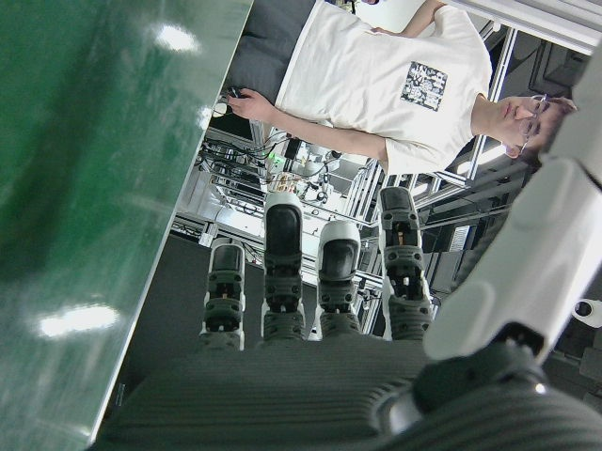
Query: Point to a white T-shirt.
Result: column 367, row 84
